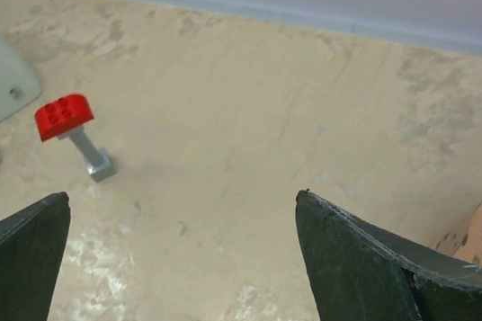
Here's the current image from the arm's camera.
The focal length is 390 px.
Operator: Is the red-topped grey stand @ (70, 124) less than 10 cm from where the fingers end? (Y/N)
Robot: N
